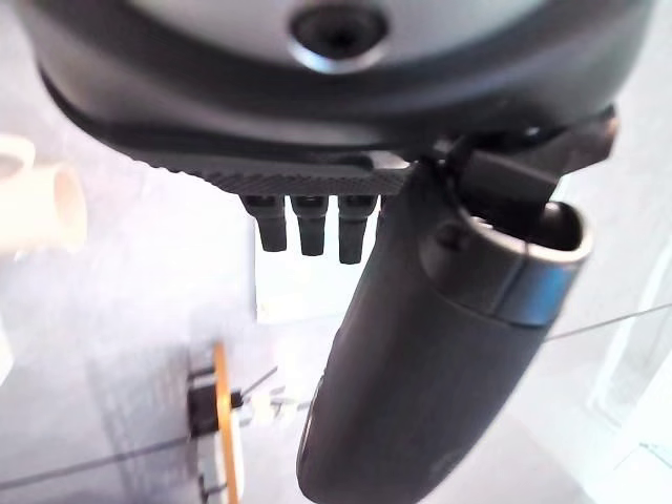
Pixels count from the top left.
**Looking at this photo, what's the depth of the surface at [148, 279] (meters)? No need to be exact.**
0.40m

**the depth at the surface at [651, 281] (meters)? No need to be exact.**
0.87m

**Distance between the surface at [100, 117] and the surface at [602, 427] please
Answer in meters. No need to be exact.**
1.38m

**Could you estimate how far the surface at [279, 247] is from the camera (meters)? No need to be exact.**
0.17m

